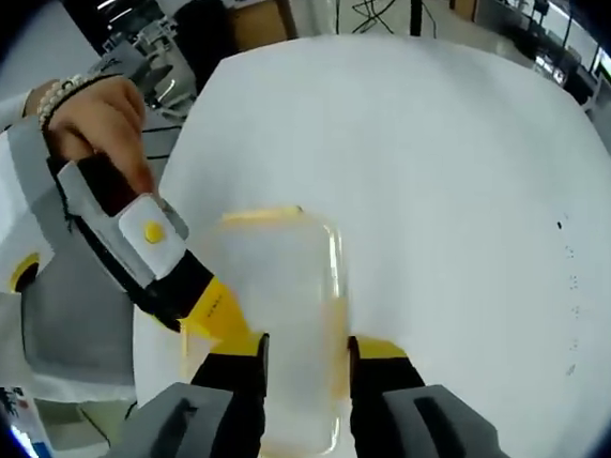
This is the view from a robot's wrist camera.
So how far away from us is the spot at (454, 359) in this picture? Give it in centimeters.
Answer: 14.9cm
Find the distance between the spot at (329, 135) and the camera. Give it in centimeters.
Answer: 26.1cm
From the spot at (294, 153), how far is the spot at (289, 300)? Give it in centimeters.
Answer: 16.5cm
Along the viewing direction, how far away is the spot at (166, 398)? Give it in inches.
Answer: 1.7in
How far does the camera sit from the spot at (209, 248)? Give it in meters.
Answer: 0.234m
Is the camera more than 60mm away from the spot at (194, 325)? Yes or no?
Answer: yes
